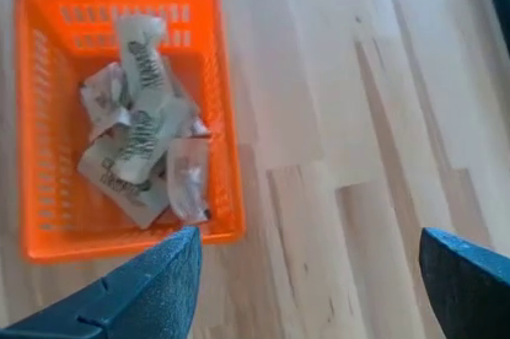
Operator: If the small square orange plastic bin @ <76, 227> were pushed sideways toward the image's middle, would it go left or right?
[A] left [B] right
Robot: B
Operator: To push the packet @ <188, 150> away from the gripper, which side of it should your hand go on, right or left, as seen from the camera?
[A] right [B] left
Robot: A
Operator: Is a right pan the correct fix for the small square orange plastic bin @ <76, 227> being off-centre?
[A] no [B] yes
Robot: A
